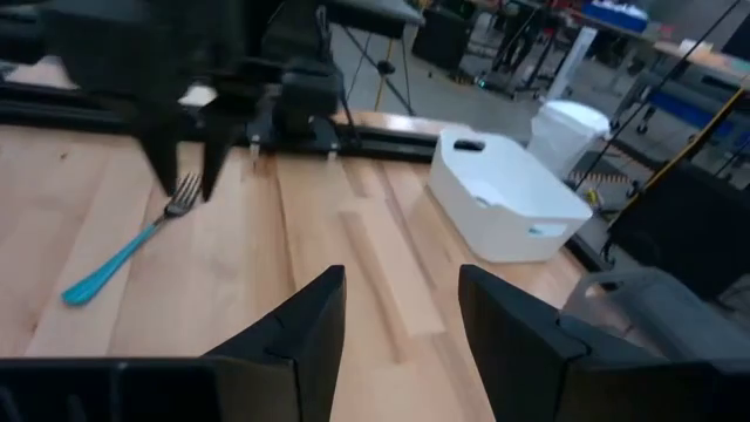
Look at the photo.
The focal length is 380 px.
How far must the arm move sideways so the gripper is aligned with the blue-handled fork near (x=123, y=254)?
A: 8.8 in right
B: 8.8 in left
B
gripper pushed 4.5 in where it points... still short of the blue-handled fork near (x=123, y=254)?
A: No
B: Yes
B
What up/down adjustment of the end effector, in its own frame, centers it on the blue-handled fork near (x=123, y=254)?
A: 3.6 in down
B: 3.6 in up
A
